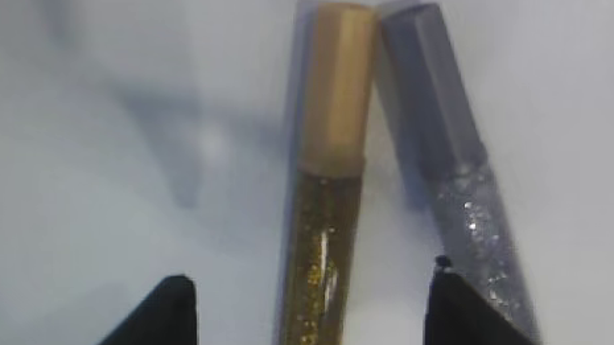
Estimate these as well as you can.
Query: If the arm was aimed at the silver glue at pixel (444, 139) but stopped at the gold glitter glue at pixel (324, 250), on which side of its target did it miss, left or right?
Result: left
Query: To swap the silver glue at pixel (444, 139) and the gold glitter glue at pixel (324, 250), which way should someone at the camera slide the silver glue at pixel (444, 139), left or right?
Result: left
